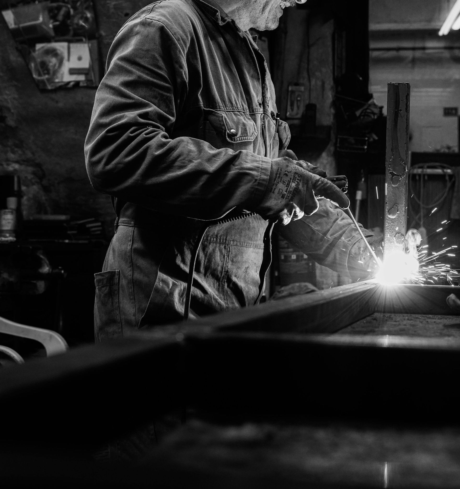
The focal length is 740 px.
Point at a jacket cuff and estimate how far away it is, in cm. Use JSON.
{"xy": [260, 183], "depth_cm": 130.5}
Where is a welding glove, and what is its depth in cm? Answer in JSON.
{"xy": [296, 192], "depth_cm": 133.5}
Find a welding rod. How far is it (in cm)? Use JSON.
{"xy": [364, 238], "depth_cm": 160.3}
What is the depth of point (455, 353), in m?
0.836
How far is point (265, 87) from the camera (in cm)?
160.7
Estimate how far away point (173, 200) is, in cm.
129.8
